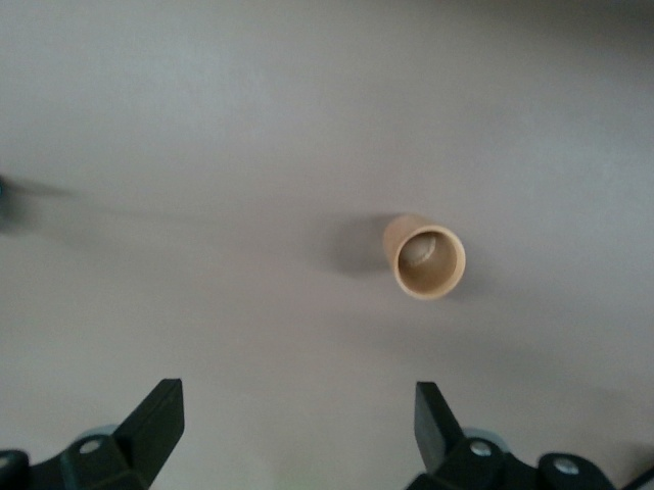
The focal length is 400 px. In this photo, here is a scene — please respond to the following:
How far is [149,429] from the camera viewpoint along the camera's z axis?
0.395ft

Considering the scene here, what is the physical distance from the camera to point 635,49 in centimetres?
49.7

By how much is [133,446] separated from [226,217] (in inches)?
18.52

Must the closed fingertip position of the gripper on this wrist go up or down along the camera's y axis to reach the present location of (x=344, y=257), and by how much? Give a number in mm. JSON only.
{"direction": "up", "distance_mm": 44}

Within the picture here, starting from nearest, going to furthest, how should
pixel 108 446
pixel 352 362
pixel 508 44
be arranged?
pixel 108 446
pixel 508 44
pixel 352 362

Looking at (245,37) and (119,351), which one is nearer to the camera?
(245,37)

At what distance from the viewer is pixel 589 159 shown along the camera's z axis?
53.0cm

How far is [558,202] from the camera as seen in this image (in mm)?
544

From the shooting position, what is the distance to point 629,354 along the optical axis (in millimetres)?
592

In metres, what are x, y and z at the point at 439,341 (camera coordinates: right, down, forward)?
(0.167, 0.144, 0.597)

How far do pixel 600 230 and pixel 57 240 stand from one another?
0.78m

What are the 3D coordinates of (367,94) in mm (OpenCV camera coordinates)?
(50, -201, 520)

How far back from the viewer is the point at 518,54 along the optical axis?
1.648 ft

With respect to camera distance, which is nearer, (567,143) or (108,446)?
(108,446)

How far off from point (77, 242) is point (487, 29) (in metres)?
0.64

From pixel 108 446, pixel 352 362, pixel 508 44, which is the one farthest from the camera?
pixel 352 362

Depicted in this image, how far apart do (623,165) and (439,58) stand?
29.0 cm

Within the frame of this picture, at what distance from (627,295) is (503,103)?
33.6 cm

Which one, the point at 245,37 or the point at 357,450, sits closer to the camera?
the point at 245,37

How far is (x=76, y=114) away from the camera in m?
0.54

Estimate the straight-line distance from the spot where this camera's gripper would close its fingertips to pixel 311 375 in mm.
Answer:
475

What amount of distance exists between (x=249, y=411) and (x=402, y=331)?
0.915 feet

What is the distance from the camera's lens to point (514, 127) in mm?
523

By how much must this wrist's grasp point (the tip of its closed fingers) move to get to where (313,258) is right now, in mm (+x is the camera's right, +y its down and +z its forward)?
(-13, -42, 410)

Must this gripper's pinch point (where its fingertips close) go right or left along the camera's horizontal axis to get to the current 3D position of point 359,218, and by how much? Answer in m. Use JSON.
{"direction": "right", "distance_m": 0.052}

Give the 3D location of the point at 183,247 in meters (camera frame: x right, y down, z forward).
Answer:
(-0.213, 0.001, 0.576)

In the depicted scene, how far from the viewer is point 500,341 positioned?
594 millimetres
